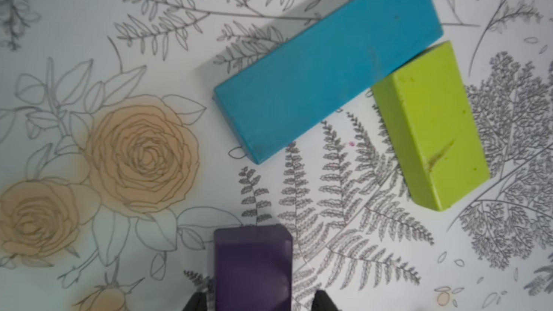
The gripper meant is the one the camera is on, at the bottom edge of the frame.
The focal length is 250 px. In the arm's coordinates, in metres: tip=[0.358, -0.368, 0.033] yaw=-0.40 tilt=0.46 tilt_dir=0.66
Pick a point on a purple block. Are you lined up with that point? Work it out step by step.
Purple block: at (253, 250)
Where the gripper would land: (255, 303)
Offset right in the picture ≈ -0.001 m
Offset up in the picture ≈ 0.021 m
Picture right, in the arm's axes = (cos(yaw), sin(yaw)) = (cos(-0.40), sin(-0.40)) = (0.921, -0.389)
Picture up, in the arm's axes = (-sin(yaw), cos(yaw)) = (0.389, 0.921)
Move = offset right × picture right + offset up × picture up = -0.001 × (0.921, -0.389) + 0.021 × (0.389, 0.921) = (0.007, 0.020) m
New position = tip + move = (0.358, -0.368) + (0.007, 0.020) = (0.365, -0.348) m
Length of the move = √(0.007² + 0.020²) = 0.021 m
Lined up (within 0.02 m)? 0.021 ≥ 0.02, so no
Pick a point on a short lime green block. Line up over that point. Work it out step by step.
Short lime green block: at (422, 100)
Where the gripper would land: (255, 303)
Offset right in the picture ≈ 0.066 m
Offset up in the picture ≈ 0.072 m
Picture right, in the arm's axes = (cos(yaw), sin(yaw)) = (cos(-0.40), sin(-0.40)) = (0.921, -0.389)
Picture up, in the arm's axes = (-sin(yaw), cos(yaw)) = (0.389, 0.921)
Move = offset right × picture right + offset up × picture up = 0.066 × (0.921, -0.389) + 0.072 × (0.389, 0.921) = (0.089, 0.041) m
New position = tip + move = (0.358, -0.368) + (0.089, 0.041) = (0.447, -0.327) m
Length of the move = √(0.089² + 0.041²) = 0.098 m
Already lined up (within 0.02 m)? 0.098 ≥ 0.02, so no
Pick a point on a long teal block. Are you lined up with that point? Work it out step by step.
Long teal block: at (320, 69)
Where the gripper would land: (255, 303)
Offset right in the picture ≈ 0.024 m
Offset up in the picture ≈ 0.081 m
Picture right, in the arm's axes = (cos(yaw), sin(yaw)) = (cos(-0.40), sin(-0.40)) = (0.921, -0.389)
Picture up, in the arm's axes = (-sin(yaw), cos(yaw)) = (0.389, 0.921)
Move = offset right × picture right + offset up × picture up = 0.024 × (0.921, -0.389) + 0.081 × (0.389, 0.921) = (0.054, 0.065) m
New position = tip + move = (0.358, -0.368) + (0.054, 0.065) = (0.412, -0.303) m
Length of the move = √(0.054² + 0.065²) = 0.085 m
Lined up (within 0.02 m)? 0.085 ≥ 0.02, so no
